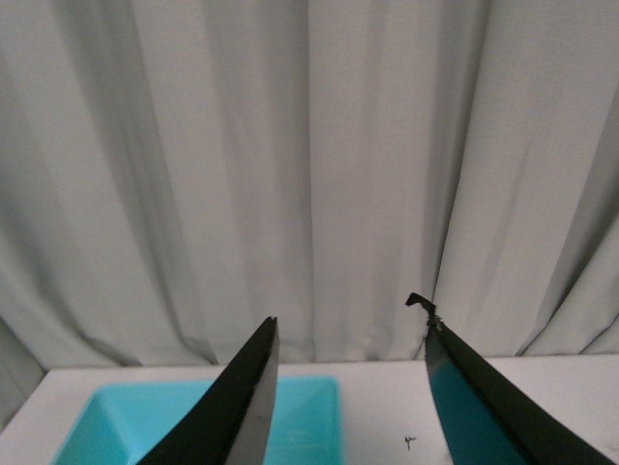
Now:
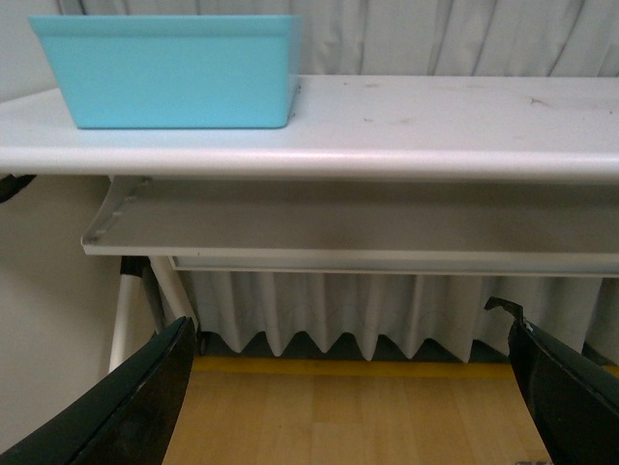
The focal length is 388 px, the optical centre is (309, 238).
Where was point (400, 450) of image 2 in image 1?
out of view
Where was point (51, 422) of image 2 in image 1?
on the gripper
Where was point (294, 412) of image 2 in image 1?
out of view
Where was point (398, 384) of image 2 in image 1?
out of view
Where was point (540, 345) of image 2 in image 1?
on the gripper
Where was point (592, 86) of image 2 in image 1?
out of view
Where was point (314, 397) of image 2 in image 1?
out of view
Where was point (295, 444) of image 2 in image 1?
out of view
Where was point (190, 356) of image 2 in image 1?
on the gripper
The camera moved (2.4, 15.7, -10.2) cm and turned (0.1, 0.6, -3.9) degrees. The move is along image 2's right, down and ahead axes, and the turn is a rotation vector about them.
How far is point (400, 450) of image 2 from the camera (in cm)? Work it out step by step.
Same point in image 1: out of view, so can't triangulate
Depth ≈ 80.2 cm
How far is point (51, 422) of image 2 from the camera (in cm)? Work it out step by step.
Same point in image 1: it moves with the camera, so can't triangulate
Depth ≈ 6.4 cm
